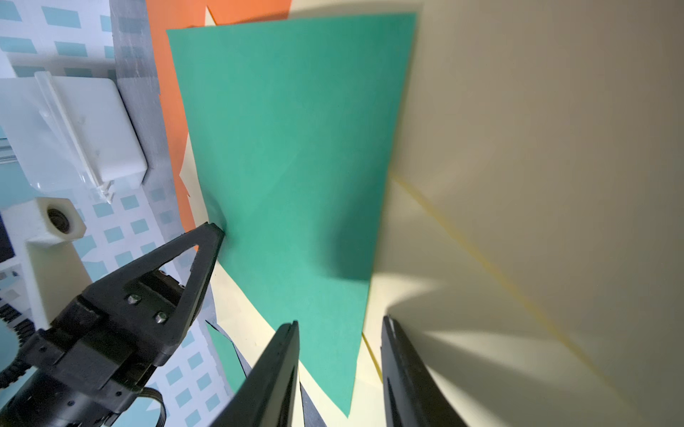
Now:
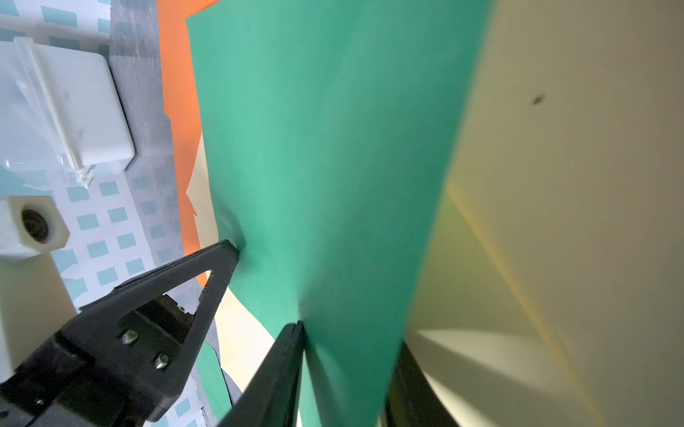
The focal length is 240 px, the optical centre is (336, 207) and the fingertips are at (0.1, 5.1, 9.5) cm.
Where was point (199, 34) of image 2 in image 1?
[179, 45]
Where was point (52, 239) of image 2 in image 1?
[73, 230]
